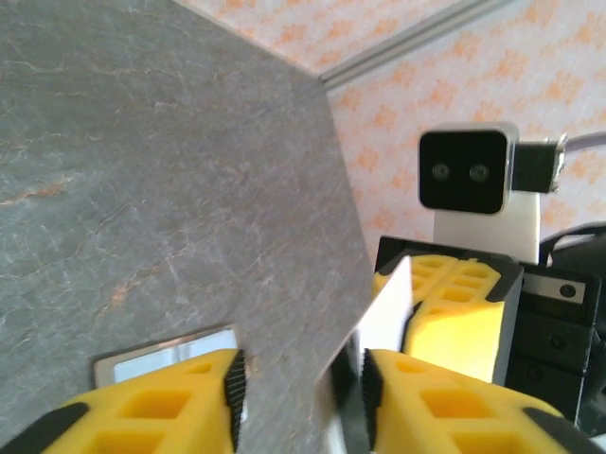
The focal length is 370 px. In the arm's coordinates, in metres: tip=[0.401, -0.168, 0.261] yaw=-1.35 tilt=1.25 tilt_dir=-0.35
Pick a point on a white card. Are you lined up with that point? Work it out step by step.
White card: pixel (383, 313)
Spot straight below the gripper: (303, 365)
Error right in the image ≈ 0.022 m
Error up in the image ≈ 0.016 m
Image right, in the arm's axes = (cos(yaw), sin(yaw)) = (cos(-1.35), sin(-1.35)) = (0.219, -0.976)
Image up, in the arm's axes = (-sin(yaw), cos(yaw)) = (0.976, 0.219)
Move = error right * image right + error up * image up = 0.022 * (0.219, -0.976) + 0.016 * (0.976, 0.219) = (0.020, -0.018) m
Target = tip + move = (0.401, -0.168) + (0.020, -0.018) = (0.421, -0.186) m
Distance to move = sqrt(0.020^2 + (-0.018)^2) = 0.027 m
Lined up (within 0.02 m)? 0.027 >= 0.02, so no
